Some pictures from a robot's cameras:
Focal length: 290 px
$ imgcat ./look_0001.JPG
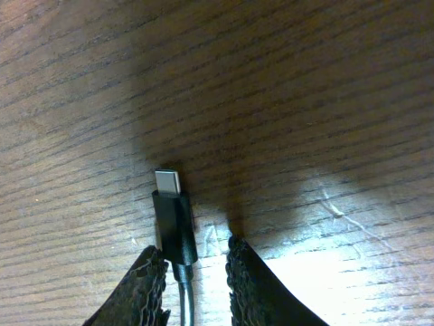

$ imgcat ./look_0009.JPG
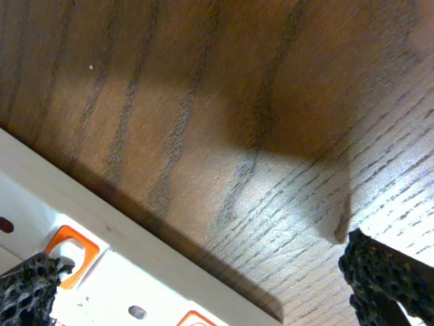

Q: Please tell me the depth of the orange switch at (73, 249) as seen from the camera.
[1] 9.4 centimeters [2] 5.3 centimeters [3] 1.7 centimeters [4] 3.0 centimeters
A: 1
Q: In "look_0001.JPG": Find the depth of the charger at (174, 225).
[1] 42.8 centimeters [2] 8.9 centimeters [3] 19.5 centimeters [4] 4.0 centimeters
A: 2
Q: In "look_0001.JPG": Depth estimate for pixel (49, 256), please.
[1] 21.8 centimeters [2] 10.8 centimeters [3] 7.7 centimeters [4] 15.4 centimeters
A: 2
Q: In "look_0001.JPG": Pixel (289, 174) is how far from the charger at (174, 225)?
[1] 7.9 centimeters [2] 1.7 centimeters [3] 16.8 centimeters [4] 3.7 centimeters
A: 4
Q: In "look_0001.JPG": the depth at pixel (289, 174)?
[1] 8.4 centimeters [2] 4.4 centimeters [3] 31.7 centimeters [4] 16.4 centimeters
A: 1
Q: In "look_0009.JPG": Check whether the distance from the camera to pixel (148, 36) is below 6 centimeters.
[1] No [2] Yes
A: 1
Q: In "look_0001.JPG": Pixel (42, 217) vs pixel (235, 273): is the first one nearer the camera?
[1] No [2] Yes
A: 1
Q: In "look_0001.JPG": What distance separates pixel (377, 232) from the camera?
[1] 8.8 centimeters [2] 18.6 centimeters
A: 1
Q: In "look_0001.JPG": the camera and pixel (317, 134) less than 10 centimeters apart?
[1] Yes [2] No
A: 1
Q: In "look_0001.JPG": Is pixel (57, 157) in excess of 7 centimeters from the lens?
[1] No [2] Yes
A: 2
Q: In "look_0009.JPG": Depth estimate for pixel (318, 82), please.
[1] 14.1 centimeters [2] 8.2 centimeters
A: 2
